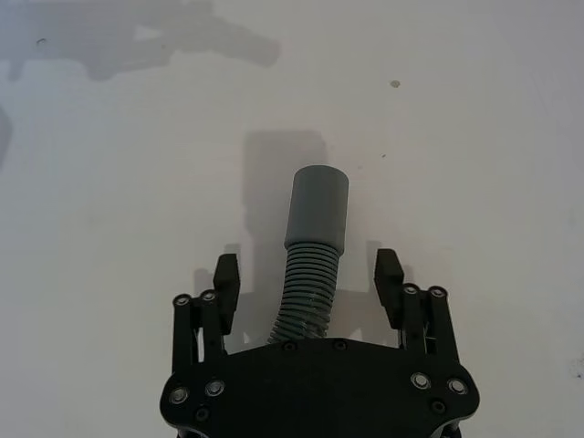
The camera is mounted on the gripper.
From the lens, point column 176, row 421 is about 9.7 cm away.
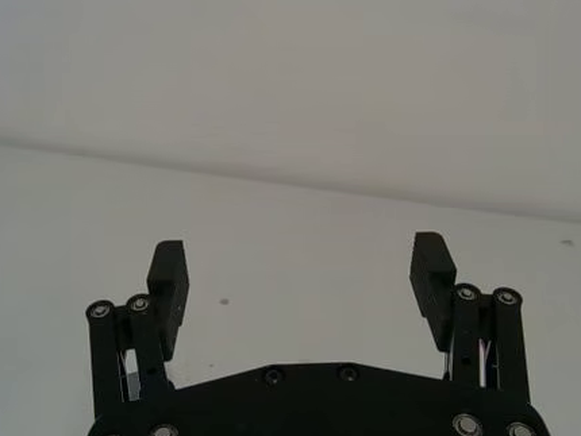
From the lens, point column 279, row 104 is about 44.7 cm away.
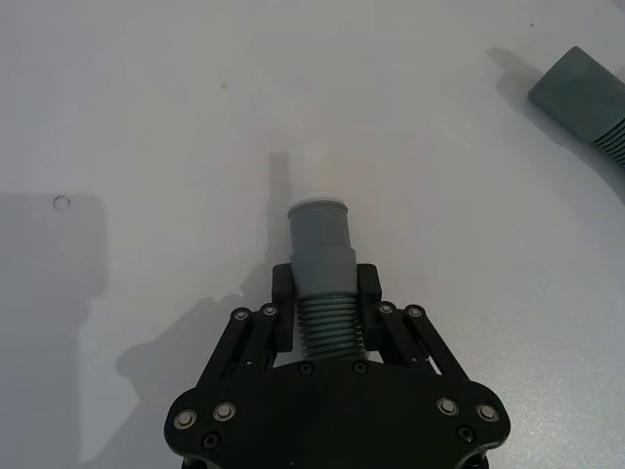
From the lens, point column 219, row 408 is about 9.9 cm away.
